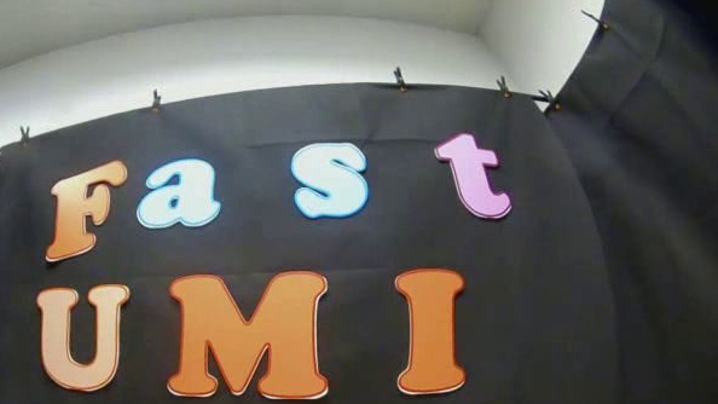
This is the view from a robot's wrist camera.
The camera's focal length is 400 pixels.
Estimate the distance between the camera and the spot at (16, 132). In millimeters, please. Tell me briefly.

1166 mm or so.

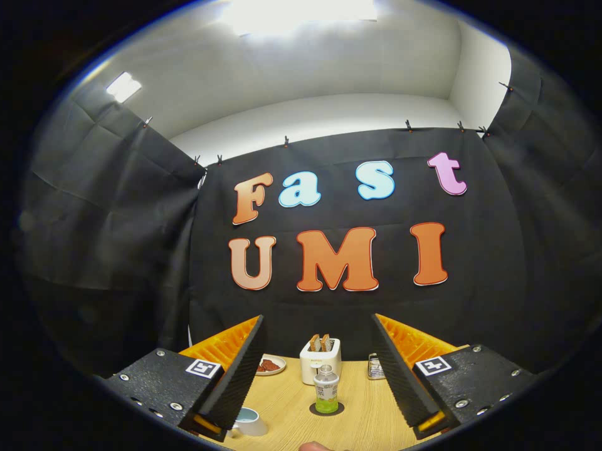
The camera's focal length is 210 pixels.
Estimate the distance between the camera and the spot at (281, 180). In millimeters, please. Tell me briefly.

1103 mm or so.

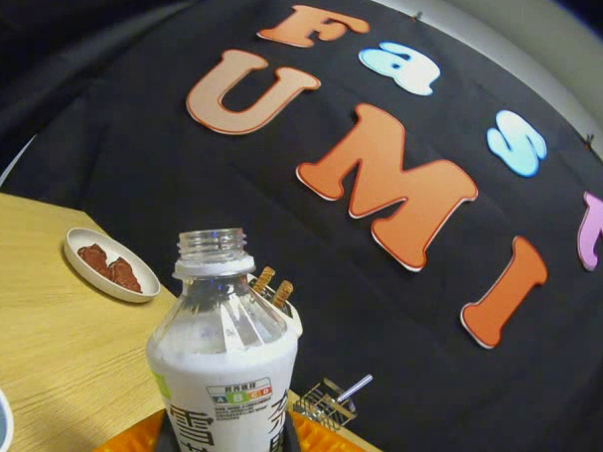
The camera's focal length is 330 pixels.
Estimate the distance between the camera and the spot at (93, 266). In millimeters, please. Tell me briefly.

431 mm or so.

